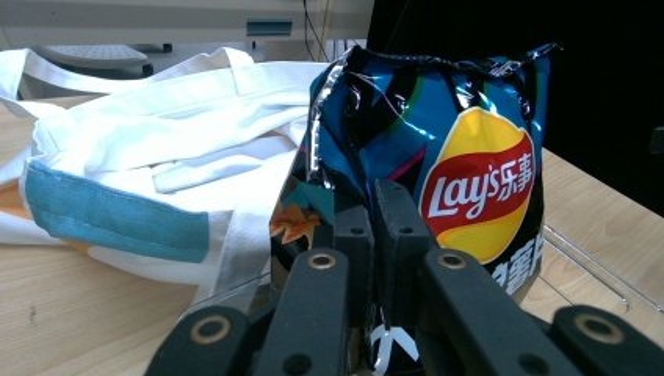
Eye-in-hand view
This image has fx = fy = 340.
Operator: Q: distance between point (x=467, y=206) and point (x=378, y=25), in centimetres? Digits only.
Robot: 153.8
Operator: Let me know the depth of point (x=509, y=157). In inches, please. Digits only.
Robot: 5.5
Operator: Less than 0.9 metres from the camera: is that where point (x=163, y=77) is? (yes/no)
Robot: Yes.
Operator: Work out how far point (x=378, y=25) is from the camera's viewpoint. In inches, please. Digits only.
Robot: 58.6
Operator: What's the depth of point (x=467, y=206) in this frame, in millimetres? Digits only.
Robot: 139
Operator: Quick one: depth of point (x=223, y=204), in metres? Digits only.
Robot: 0.310
